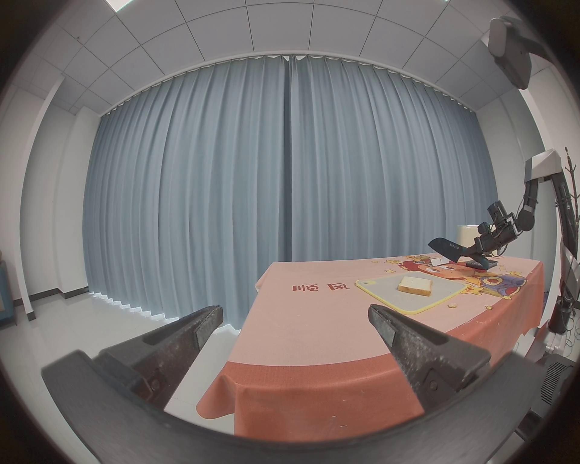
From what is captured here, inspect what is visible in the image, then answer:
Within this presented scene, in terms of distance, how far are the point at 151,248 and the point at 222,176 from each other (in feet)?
3.225

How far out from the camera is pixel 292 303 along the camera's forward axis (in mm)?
300

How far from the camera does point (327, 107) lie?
1.194 metres

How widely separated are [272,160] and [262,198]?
31.4 centimetres

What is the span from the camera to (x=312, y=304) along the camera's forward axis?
0.293 metres

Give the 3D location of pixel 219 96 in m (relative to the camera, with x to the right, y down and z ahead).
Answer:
(-0.695, -1.330, 1.157)

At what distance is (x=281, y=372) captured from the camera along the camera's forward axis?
130 millimetres

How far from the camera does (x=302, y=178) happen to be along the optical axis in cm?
118.3

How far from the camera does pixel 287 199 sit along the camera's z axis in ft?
3.859

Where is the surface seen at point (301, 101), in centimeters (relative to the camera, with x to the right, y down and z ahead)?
(10.7, -118.6, 117.3)

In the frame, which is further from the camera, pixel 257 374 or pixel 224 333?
pixel 224 333

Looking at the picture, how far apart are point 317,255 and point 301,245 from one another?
14.4 centimetres

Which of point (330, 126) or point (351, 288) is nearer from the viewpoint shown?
point (351, 288)

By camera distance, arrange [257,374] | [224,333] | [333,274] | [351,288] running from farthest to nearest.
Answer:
[224,333], [333,274], [351,288], [257,374]

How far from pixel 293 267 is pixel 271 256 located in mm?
601

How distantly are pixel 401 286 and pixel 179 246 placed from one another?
59.27 inches

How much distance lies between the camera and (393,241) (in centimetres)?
121.1

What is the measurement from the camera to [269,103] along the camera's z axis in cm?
116.9

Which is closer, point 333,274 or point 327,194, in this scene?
point 333,274

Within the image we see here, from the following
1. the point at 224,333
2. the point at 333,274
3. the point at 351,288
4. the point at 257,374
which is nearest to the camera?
the point at 257,374

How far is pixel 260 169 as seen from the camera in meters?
1.173

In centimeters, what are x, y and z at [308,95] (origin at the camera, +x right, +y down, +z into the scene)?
(16.9, -126.2, 117.2)

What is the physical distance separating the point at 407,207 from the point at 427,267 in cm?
96.5
